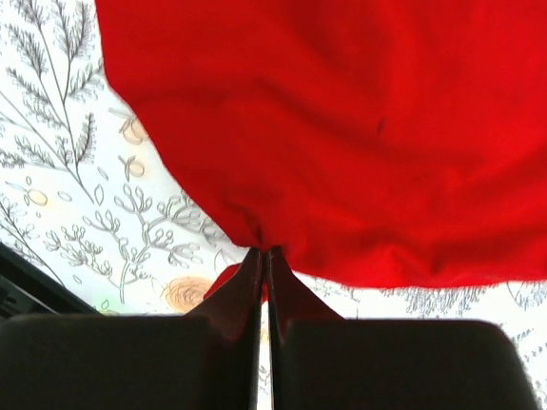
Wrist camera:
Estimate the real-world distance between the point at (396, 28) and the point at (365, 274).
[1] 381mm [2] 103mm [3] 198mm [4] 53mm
[2] 103mm

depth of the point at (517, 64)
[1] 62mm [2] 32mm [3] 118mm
[3] 118mm

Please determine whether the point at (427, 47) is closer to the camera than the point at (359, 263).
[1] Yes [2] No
[1] Yes

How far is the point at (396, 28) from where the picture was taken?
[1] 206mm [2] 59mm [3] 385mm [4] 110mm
[4] 110mm

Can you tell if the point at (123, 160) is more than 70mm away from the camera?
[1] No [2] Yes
[2] Yes

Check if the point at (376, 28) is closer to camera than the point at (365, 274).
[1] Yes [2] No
[1] Yes

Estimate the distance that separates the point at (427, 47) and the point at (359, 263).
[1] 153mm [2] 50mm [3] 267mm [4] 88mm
[4] 88mm

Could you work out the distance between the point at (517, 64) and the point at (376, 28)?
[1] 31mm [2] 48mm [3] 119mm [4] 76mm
[2] 48mm

